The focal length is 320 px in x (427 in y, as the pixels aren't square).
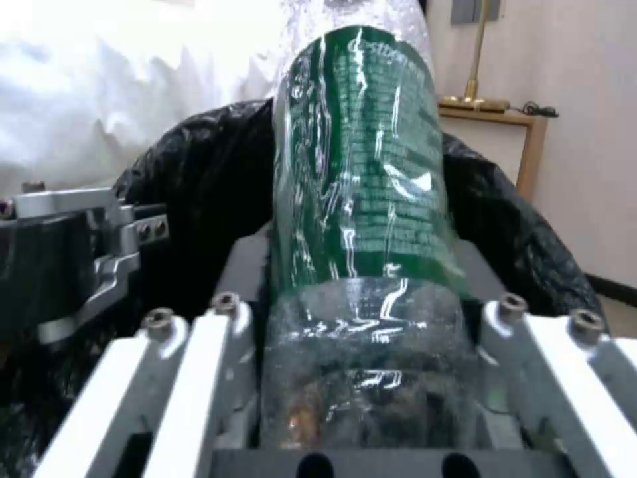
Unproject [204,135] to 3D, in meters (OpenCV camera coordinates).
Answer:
(-0.070, -0.048, 0.197)

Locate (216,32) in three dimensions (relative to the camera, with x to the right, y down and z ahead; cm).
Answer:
(-18.5, -28.4, 57.9)

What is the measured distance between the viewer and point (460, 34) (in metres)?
1.240

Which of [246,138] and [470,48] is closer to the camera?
[246,138]

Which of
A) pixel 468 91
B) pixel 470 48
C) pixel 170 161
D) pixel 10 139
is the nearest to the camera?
pixel 170 161

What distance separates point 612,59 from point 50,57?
140.2 cm

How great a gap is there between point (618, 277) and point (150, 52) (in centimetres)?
141.3

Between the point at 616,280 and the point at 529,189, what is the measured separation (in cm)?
40.6

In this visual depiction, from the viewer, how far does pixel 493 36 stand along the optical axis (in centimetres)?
118.0

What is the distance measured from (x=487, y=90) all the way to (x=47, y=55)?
4.279 feet

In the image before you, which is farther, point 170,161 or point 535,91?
point 535,91

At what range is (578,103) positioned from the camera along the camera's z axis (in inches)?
41.61

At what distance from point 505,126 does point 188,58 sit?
0.791 metres

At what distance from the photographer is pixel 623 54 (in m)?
0.977

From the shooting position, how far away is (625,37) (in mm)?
969

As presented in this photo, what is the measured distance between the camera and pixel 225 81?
0.576 metres

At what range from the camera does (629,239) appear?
3.379 ft

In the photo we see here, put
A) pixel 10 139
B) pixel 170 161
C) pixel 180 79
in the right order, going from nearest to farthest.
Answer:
pixel 170 161 < pixel 10 139 < pixel 180 79

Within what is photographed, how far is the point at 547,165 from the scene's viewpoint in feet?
3.716

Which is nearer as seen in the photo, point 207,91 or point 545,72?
point 207,91

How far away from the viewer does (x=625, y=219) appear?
1028 mm

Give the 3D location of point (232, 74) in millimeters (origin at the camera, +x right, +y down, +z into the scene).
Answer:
(-158, -230, 588)

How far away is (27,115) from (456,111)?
0.948 m
